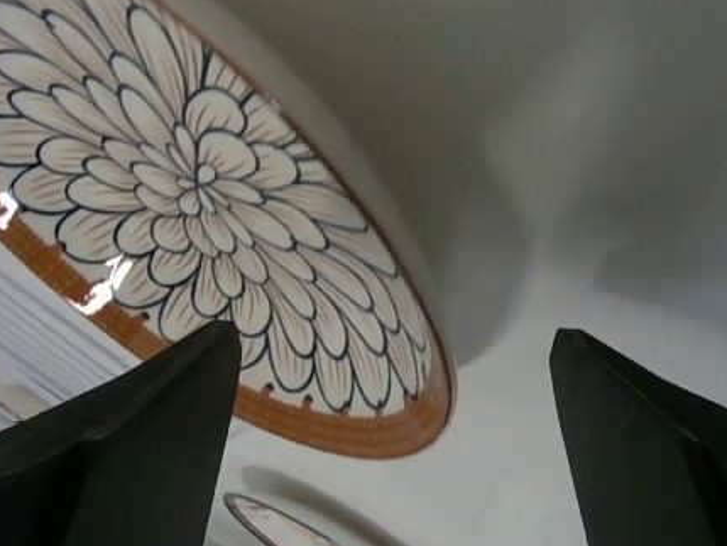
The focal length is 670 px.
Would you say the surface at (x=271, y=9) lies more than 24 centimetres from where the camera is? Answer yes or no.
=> No.
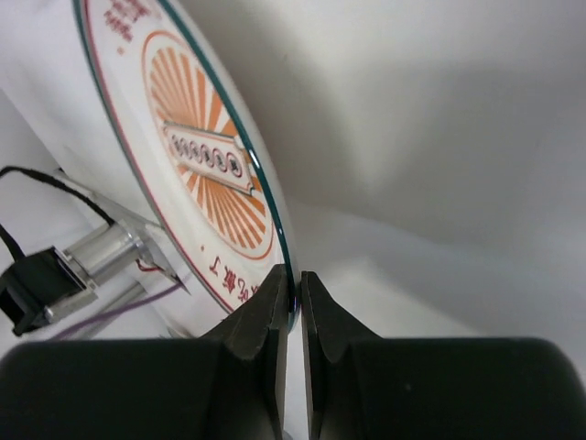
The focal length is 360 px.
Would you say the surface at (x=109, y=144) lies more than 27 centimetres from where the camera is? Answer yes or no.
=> Yes.
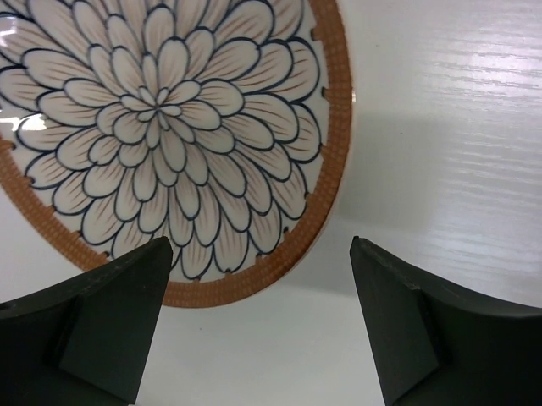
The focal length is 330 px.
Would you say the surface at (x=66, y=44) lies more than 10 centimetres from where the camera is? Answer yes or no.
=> Yes.
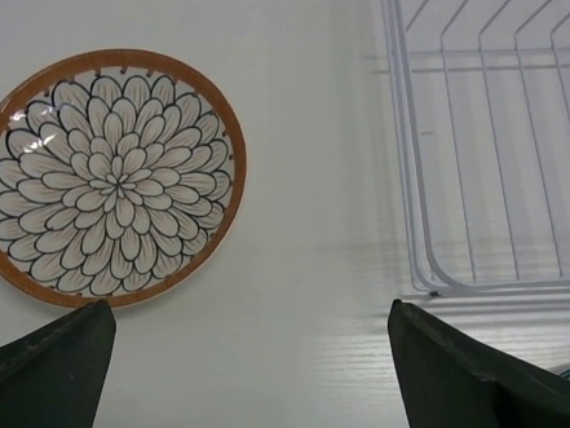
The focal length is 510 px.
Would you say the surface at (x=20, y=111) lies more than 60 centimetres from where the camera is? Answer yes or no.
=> No.
